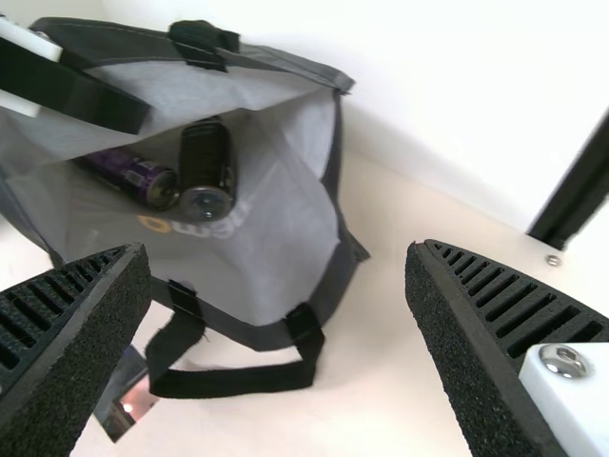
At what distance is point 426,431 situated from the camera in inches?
12.44

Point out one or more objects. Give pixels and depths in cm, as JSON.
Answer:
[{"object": "dark bottle", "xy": [206, 167], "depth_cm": 44.4}, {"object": "purple can", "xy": [143, 179], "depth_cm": 43.7}]

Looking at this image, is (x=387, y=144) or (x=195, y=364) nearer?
(x=195, y=364)

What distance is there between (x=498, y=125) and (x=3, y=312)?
0.41 m

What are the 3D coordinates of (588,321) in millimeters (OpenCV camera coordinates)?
(55, 18, 72)

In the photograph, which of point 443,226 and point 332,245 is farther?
point 443,226

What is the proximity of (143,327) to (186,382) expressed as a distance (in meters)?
0.08

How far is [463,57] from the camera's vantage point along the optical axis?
0.35m

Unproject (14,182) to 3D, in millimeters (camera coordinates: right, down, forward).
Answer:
(-173, -27, 220)

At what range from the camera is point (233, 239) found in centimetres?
44.4

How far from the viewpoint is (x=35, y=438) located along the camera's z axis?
6.2 cm

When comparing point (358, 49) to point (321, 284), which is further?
point (358, 49)

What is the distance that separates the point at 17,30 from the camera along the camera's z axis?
170mm

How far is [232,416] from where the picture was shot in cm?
33.1

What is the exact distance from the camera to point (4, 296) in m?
0.08

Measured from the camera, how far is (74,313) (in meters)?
0.08

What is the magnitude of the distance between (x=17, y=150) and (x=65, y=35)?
75 mm

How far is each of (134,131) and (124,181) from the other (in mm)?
231
